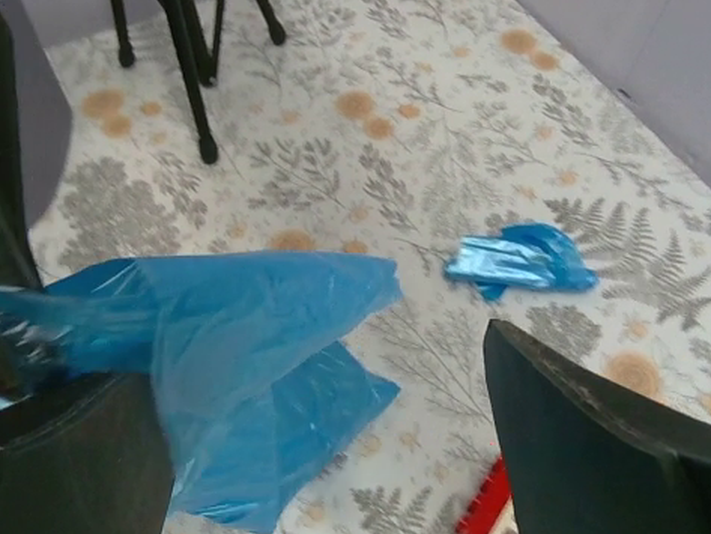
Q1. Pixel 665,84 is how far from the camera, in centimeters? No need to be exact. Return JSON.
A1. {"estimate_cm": 55}

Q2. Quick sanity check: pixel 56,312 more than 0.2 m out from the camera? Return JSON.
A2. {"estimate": false}

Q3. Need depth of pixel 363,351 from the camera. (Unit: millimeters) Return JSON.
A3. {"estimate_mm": 459}

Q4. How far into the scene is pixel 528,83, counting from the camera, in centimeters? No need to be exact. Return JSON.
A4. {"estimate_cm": 61}

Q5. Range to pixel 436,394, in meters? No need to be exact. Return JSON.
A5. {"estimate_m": 0.44}

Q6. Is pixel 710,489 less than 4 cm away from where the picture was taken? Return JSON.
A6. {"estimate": false}

